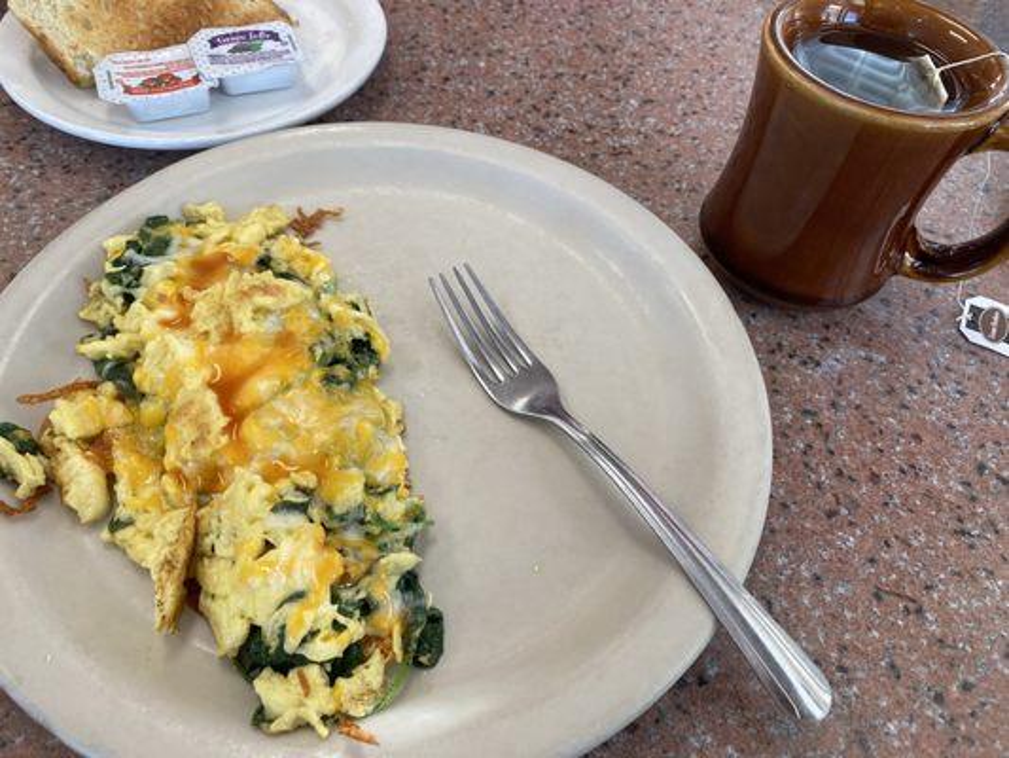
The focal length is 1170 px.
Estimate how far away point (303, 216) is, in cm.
42.9
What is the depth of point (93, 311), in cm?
38.3
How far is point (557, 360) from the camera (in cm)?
39.5
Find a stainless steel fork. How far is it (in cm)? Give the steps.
Location: (690, 552)
Opposite edges: (432, 279), (826, 711)
Size in pixels = sqrt((826 - 432)**2 + (711 - 279)**2) = 585 px
Real size ~ 17.0 cm
Distance from the camera = focal length * real size / size in pixels = 1170 * 17.0 / 585 = 34.0 cm
